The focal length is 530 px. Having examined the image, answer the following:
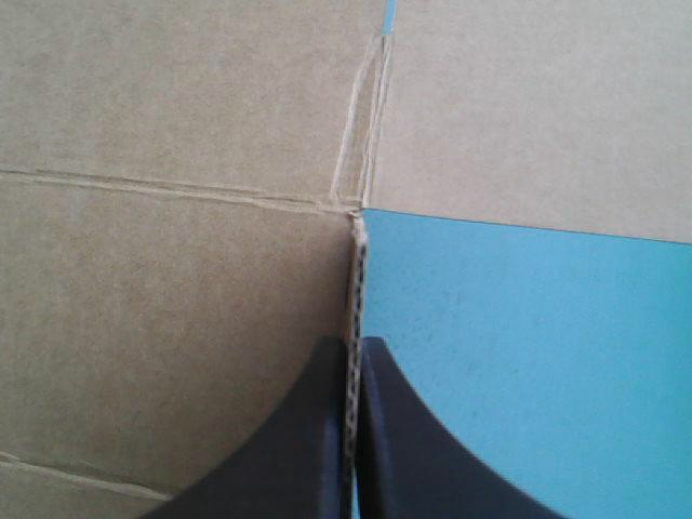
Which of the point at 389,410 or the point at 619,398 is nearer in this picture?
the point at 389,410

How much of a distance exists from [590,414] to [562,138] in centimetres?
21.8

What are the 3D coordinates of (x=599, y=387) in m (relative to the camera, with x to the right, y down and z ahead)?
(0.180, 0.108, 0.381)

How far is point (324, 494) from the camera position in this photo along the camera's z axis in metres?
0.064

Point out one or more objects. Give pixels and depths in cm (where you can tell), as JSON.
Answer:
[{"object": "brown box", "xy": [163, 270]}, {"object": "bare teal-green cover", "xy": [519, 357], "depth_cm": 37.2}]

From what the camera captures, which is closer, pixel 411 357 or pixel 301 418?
pixel 301 418

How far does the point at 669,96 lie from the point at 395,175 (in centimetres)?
25.3

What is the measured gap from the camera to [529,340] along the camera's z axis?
380 mm

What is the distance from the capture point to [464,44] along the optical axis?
45.4 cm

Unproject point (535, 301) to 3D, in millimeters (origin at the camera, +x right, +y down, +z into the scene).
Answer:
(140, 49, 393)

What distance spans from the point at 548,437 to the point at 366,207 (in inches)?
7.73

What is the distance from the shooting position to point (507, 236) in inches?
16.01

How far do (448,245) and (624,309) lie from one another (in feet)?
0.485

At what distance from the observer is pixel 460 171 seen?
41.6 centimetres

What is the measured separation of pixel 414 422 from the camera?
84 mm

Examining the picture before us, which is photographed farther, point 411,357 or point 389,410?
point 411,357

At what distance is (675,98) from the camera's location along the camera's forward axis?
45.4 centimetres

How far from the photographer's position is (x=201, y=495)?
2.48 inches
